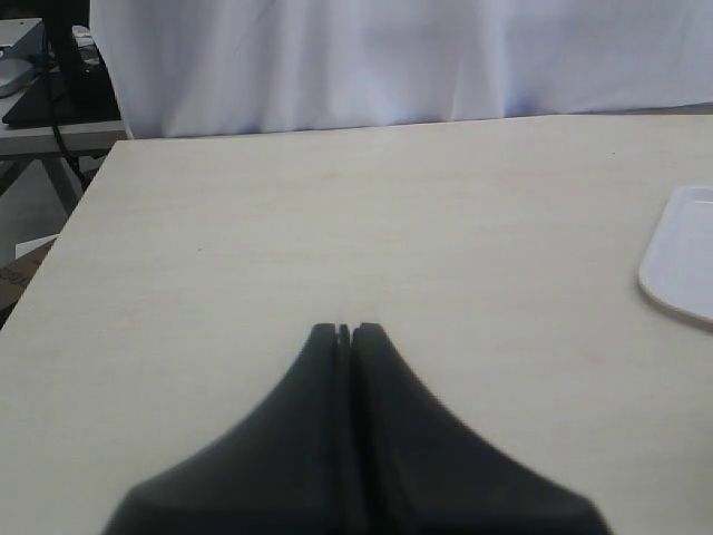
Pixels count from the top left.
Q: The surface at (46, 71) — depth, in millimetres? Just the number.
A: 809
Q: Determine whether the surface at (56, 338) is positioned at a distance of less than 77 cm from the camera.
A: yes
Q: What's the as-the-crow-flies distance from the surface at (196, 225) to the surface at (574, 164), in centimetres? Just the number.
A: 38.2
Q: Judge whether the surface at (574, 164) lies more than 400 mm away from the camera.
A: yes
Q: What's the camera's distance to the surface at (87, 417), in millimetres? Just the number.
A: 337
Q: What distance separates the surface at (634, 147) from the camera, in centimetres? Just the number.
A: 58.9
